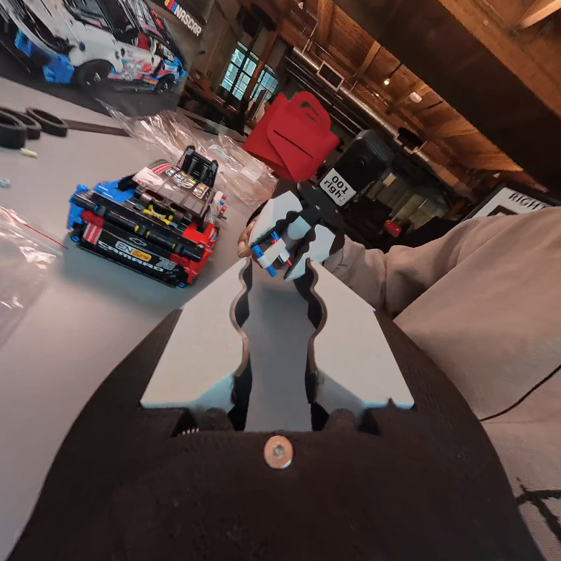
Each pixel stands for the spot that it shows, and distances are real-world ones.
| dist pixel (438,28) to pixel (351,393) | 467.7 cm |
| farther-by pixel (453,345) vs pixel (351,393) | 20.5 cm |
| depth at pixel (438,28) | 302.7 cm |
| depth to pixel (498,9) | 275.9 cm |
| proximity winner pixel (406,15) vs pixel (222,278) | Pixel (222,278) |
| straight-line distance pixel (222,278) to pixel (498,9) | 467.7 cm |
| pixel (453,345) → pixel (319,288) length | 24.7 cm |
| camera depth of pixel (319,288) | 10.7 cm |
